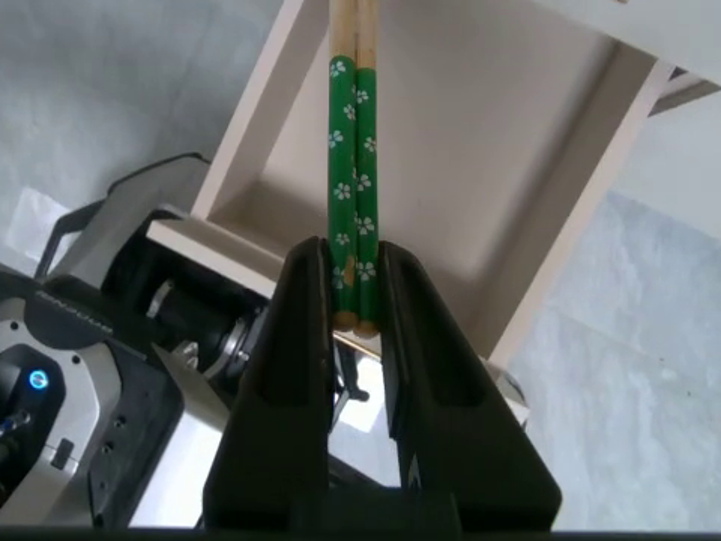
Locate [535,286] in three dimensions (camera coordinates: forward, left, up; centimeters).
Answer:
(47.3, -16.0, -1.5)

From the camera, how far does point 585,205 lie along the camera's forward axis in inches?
18.18

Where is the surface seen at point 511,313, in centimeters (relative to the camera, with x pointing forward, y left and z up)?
(48.9, -14.3, -4.1)

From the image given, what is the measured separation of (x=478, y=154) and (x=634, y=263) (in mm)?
516

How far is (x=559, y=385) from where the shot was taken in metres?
0.993

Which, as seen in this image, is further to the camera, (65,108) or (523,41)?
(65,108)

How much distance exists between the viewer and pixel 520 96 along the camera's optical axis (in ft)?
1.917

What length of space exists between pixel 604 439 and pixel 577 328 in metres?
0.234

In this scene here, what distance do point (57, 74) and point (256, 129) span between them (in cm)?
73.4

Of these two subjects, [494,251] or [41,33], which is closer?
[494,251]

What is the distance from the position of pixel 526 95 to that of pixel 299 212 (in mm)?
298

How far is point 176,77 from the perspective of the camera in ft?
3.075

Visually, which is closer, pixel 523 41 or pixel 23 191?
pixel 523 41

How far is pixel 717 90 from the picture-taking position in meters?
0.367

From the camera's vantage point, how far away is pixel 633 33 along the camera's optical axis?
335mm

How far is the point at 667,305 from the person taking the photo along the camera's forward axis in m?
0.954

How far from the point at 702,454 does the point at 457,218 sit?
0.775 meters

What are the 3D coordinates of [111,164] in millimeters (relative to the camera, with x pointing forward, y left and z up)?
(979, 518, 221)

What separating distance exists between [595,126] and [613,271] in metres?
0.513

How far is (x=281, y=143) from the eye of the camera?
60.4 cm

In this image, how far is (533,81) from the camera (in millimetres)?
581
